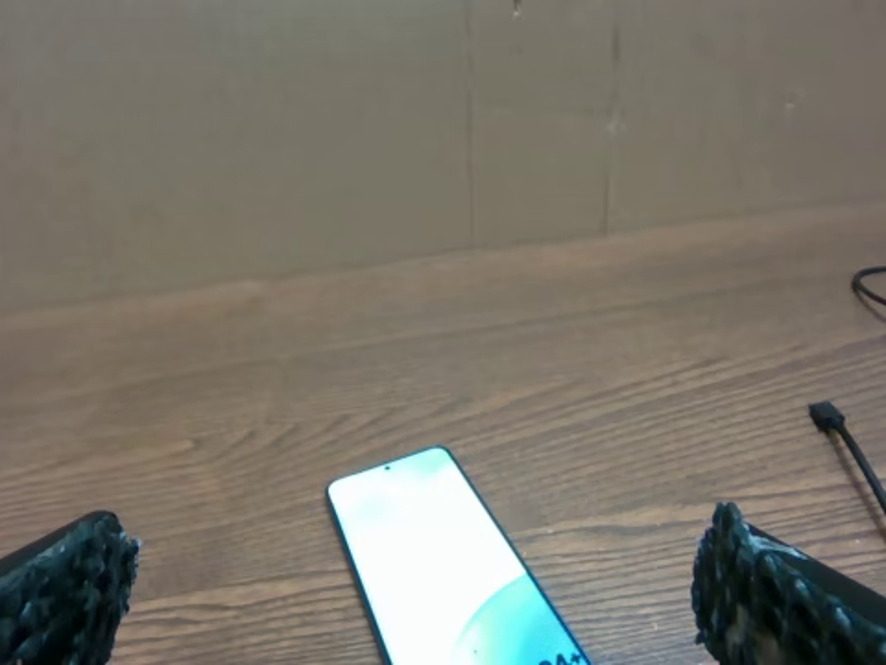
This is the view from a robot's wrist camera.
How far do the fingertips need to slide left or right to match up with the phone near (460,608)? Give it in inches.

0.7 inches to the right

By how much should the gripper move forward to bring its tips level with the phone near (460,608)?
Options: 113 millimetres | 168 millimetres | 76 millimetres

113 millimetres

